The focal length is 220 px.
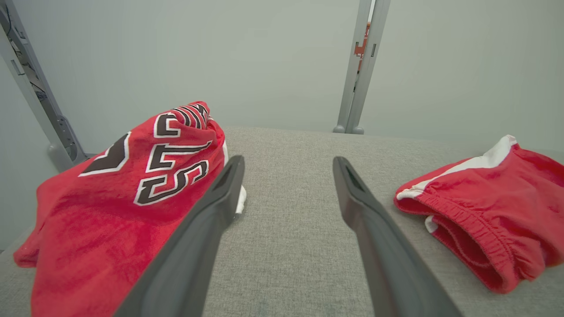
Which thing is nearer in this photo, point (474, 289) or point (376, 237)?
point (376, 237)

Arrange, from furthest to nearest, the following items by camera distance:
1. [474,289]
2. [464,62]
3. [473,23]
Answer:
[464,62], [473,23], [474,289]

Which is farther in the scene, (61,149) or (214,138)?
(61,149)

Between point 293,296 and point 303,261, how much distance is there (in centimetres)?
3.0

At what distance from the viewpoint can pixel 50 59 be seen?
2.093 feet

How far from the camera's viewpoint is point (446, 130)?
2.391ft

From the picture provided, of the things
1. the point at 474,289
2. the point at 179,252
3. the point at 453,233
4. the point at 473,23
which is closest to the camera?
the point at 179,252

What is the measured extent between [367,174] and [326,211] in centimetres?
9.5

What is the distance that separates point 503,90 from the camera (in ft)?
2.125

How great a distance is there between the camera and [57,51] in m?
0.625

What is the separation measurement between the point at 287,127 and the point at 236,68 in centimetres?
24.8

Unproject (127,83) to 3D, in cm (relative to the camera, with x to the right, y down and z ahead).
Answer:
(-49.7, -21.9, 67.8)

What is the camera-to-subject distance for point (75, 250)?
0.139 meters

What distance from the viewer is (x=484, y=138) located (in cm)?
73.9

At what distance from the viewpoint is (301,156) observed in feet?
1.065

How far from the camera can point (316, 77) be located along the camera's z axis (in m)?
0.656

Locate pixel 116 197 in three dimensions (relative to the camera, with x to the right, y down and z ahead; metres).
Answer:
(-0.128, 0.036, 0.163)

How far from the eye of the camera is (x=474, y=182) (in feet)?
0.715

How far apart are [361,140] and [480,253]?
0.245 m

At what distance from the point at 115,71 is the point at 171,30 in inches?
9.38

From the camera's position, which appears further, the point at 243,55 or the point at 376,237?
the point at 243,55

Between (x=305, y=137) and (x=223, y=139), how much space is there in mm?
178

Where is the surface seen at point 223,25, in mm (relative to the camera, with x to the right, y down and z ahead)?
(-161, -349, 589)
